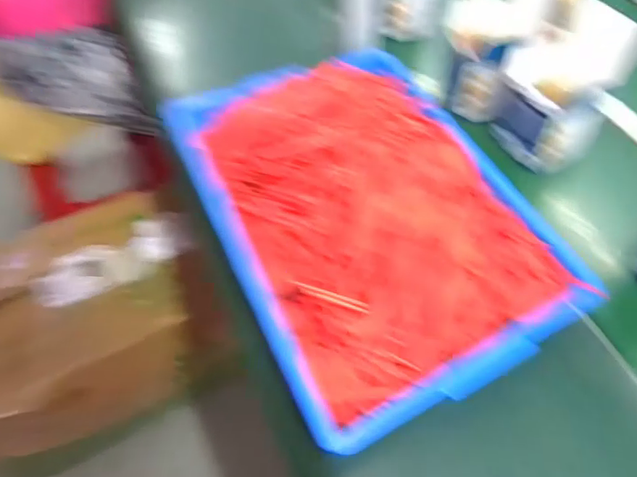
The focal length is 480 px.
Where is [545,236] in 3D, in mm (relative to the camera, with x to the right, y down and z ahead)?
(235, -1, 469)

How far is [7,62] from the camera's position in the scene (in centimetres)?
106.8

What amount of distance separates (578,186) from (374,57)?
1.217 ft

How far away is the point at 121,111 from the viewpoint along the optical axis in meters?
1.096

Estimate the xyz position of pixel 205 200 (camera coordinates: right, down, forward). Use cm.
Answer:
(-10.5, -3.9, 49.8)

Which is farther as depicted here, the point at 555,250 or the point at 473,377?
the point at 555,250

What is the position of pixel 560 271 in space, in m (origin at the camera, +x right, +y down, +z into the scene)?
(0.239, 0.033, 0.448)

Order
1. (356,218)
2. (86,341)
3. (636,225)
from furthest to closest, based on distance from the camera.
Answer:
(86,341) → (636,225) → (356,218)

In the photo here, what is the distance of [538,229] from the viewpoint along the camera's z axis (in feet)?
1.559

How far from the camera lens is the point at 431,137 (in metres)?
0.536

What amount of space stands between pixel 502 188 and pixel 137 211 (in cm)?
84.8

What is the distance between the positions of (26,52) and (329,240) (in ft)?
2.736

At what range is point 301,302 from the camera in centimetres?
45.2

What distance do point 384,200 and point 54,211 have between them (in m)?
1.122

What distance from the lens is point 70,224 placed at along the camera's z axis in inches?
43.37

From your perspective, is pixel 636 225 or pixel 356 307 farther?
pixel 636 225

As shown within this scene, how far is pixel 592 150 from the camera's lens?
2.156 feet

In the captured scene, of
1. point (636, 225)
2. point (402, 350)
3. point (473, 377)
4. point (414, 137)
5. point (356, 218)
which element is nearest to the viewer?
point (473, 377)

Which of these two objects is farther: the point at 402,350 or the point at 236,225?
the point at 236,225

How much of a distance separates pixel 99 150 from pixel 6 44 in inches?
13.78

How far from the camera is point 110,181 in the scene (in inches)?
54.61

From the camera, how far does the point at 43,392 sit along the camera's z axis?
948 millimetres

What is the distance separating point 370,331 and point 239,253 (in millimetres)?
141
